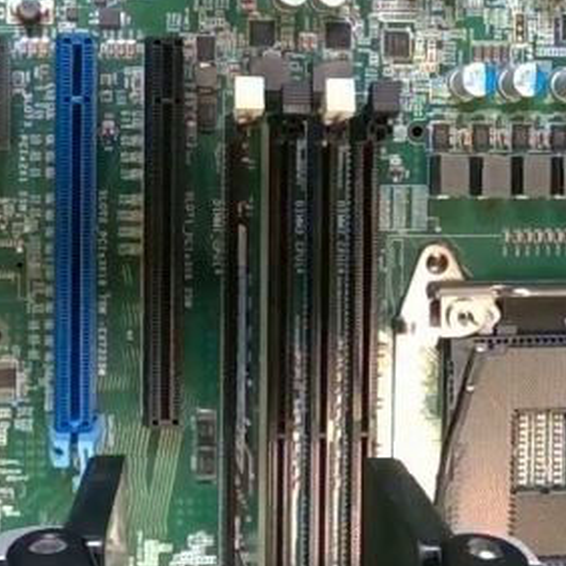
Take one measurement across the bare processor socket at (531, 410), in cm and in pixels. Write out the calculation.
True size: about 6.7 cm
Endpoints: (531, 281), (531, 548)
Apparent size = 548 - 281 = 267 px
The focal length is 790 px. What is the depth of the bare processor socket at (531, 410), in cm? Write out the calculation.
Depth = focal length * true size / apparent size = 790 * 6.7 / 267 = 19.8 cm
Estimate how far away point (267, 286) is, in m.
0.19
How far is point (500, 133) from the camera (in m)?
0.20
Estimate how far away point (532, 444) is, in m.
0.20
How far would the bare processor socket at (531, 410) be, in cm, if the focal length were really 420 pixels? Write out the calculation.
Depth = focal length * true size / apparent size = 420 * 6.7 / 267 = 10.5 cm
